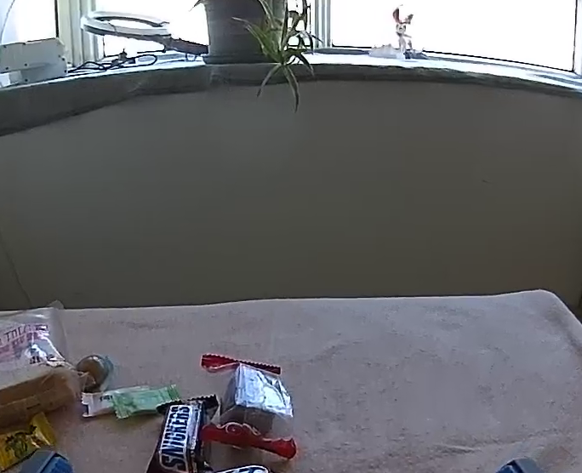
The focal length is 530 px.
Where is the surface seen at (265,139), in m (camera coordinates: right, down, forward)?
(-0.038, -0.152, 0.806)

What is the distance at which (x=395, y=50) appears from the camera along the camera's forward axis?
138.8 centimetres

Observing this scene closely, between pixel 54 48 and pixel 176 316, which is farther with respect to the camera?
pixel 54 48

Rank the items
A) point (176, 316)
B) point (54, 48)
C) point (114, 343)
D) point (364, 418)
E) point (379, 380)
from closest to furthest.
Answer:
1. point (364, 418)
2. point (379, 380)
3. point (114, 343)
4. point (176, 316)
5. point (54, 48)

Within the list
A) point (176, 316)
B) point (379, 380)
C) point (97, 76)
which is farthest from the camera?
point (97, 76)

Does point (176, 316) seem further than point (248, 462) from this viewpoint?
Yes

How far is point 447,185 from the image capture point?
0.850 metres

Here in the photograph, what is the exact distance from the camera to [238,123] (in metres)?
0.796

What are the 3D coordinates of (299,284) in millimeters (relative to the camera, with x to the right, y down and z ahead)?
(15, 81, 885)

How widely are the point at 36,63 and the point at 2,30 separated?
0.210 metres

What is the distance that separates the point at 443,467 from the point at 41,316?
31.1cm

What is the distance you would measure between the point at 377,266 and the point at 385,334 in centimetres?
49.2

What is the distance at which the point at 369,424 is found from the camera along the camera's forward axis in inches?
12.11

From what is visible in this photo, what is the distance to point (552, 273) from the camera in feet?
3.018

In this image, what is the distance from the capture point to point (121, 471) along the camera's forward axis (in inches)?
10.65

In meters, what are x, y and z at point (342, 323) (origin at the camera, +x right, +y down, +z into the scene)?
(0.042, 0.069, 0.416)

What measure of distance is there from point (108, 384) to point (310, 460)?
15.6 cm

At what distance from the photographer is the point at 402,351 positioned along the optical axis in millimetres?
383

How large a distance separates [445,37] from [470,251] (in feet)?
2.935

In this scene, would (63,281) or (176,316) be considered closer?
(176,316)

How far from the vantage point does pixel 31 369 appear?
0.304 m

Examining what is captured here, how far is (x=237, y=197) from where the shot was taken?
0.830 meters

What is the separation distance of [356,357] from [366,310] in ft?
0.223
